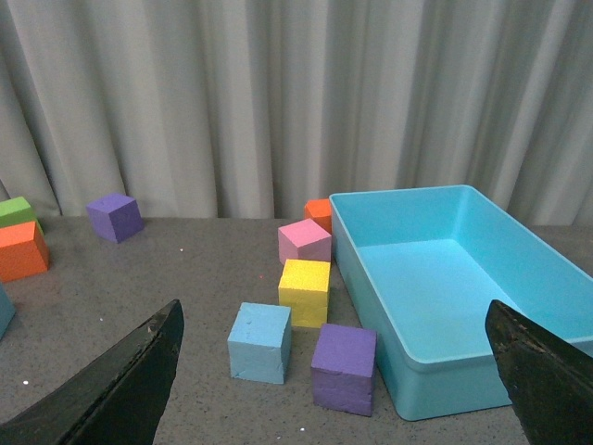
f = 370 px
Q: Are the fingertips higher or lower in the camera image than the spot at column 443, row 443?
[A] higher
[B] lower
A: A
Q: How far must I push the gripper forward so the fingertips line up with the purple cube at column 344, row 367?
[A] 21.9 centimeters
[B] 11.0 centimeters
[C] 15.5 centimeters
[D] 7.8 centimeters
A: C
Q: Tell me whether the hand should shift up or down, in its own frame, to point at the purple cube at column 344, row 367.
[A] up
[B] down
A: B
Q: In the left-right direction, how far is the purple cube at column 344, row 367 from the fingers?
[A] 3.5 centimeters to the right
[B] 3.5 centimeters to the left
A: A
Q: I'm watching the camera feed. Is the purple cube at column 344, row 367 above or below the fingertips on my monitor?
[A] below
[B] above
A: A
